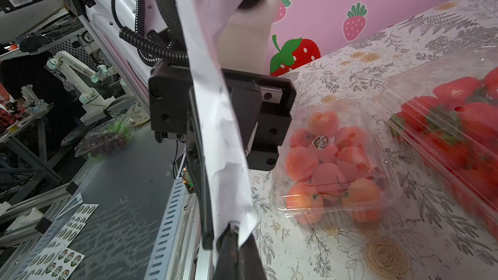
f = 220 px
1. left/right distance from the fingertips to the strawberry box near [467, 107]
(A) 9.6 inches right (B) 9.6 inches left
A
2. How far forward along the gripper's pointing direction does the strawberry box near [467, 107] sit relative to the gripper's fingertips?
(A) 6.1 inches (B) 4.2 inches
A
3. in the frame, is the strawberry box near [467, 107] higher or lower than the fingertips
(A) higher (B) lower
A
